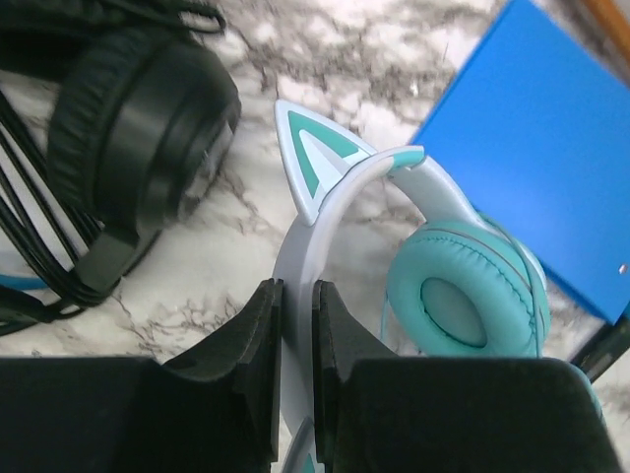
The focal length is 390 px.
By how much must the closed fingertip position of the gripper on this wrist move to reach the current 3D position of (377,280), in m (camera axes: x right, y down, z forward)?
(0.050, 0.010, 0.133)

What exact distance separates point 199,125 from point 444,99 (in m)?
0.20

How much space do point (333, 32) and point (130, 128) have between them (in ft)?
0.58

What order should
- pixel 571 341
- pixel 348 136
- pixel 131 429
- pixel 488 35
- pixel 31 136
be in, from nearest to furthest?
pixel 131 429 → pixel 348 136 → pixel 31 136 → pixel 488 35 → pixel 571 341

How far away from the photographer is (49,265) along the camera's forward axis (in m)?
0.18

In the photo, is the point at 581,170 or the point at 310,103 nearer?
the point at 310,103

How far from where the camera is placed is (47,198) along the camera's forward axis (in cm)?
22.8

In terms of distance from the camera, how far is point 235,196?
0.26m

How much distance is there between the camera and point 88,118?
143 mm

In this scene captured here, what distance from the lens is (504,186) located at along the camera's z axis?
29.5cm

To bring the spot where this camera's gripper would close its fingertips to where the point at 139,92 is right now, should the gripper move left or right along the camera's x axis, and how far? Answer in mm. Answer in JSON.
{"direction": "left", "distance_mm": 62}

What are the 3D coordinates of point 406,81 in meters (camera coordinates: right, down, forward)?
(0.064, -0.116, 0.280)

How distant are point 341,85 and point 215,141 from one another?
4.99 inches

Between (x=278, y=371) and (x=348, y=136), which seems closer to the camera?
(x=278, y=371)

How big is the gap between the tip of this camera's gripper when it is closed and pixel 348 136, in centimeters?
6.7

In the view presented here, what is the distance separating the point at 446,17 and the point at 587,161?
15.9 centimetres

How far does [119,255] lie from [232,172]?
0.306 ft

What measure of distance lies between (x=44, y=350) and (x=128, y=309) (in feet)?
0.17

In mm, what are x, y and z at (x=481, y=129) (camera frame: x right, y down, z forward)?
(124, -85, 291)

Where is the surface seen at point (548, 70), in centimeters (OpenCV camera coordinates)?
(18.1, -13.4, 29.9)

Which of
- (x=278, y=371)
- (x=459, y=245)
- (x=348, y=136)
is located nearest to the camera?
(x=278, y=371)

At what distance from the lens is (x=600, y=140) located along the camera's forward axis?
0.31 m

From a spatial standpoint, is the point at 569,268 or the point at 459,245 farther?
the point at 569,268

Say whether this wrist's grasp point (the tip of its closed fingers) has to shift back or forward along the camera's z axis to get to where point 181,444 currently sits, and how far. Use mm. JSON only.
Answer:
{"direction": "back", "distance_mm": 103}

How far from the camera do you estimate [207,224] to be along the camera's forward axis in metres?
0.25

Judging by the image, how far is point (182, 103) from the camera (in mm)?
154

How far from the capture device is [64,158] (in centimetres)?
15.0
